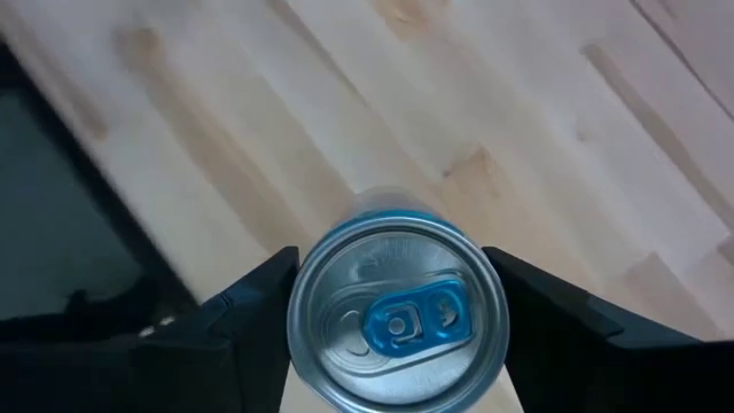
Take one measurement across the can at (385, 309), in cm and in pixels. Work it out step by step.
Actual size ~ 5.4 cm
Edges: (313, 250), (484, 390)
Size in the image = sqrt((484 - 313)**2 + (390 - 250)**2) = 221 px
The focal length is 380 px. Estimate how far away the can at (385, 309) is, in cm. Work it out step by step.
Distance = focal length * actual size / size in the image = 380 * 5.4 / 221 = 9.3 cm
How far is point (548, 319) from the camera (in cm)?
7.5
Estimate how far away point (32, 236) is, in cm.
29.3
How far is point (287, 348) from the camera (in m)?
0.090
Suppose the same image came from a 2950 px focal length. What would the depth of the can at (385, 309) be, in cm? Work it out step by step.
Distance = focal length * actual size / size in the image = 2950 * 5.4 / 221 = 72.1 cm
